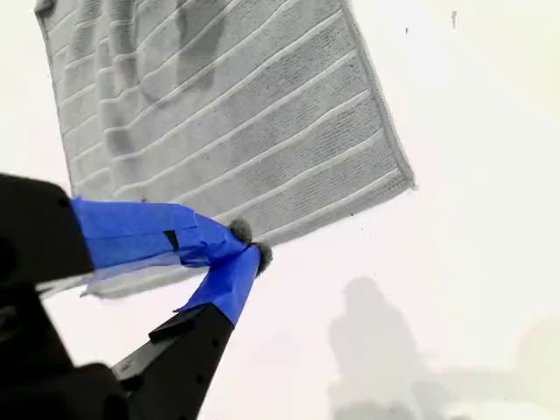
sensor-to-point at (496, 20) distance	16.7 cm.
viewer distance to the towel at pixel (219, 113)	24.0 cm.
proximity winner the point at (440, 213) vs the point at (98, 185)	The point at (440, 213).
the point at (262, 179) z distance from camera	22.6 cm.
